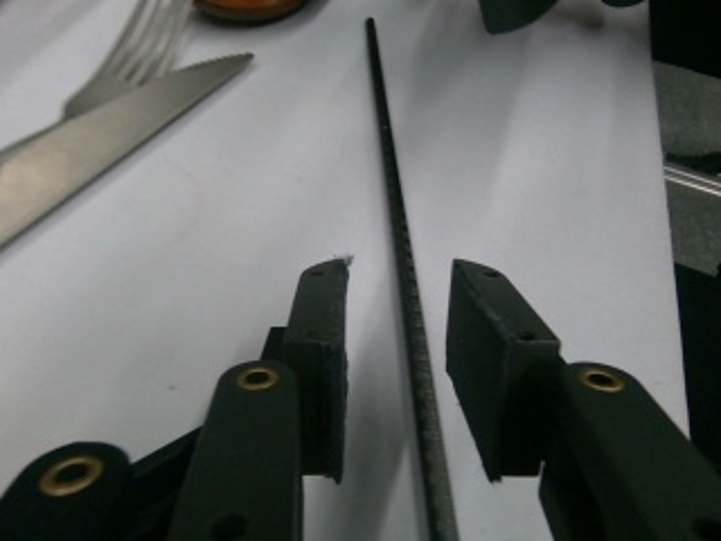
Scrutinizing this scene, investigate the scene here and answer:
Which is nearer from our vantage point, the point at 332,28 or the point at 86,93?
the point at 86,93

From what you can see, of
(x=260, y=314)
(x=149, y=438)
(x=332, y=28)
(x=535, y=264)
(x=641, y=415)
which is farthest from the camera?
(x=332, y=28)

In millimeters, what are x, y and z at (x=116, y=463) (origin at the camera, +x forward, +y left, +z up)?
(56, 28, -22)

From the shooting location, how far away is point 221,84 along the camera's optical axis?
180 millimetres

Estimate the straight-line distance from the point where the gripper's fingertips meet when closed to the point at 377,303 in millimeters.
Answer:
27

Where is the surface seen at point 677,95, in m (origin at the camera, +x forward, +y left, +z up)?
(1.159, -0.751, 0.415)

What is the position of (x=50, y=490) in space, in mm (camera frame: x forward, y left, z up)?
(52, 33, -24)

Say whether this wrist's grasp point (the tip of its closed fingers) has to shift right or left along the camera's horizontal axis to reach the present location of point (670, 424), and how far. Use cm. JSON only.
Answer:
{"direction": "right", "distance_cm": 2.9}

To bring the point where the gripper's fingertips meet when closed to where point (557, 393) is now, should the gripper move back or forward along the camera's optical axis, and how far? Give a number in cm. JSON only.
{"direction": "back", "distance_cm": 4.4}

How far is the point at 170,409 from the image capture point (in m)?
0.12

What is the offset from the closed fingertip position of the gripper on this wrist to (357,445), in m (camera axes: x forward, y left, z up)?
(0.005, 0.009, -0.035)

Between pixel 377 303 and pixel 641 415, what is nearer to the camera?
pixel 641 415

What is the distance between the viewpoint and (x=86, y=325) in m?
0.13

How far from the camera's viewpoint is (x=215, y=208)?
0.15 metres

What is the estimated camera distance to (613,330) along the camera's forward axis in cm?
14.4

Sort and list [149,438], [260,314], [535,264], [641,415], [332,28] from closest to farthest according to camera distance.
[641,415] → [149,438] → [260,314] → [535,264] → [332,28]

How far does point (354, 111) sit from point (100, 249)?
3.93 inches

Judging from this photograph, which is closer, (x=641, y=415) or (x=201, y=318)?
(x=641, y=415)

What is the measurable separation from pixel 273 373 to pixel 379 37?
0.597ft

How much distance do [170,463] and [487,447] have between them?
49mm

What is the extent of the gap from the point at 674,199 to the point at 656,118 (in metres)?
0.94

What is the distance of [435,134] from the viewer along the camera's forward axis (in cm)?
18.0

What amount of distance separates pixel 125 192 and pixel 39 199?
23mm

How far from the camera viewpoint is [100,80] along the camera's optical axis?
0.17 m

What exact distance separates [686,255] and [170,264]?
3.339 ft

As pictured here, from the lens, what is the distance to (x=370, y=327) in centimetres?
13.5

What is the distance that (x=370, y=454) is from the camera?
0.12 metres
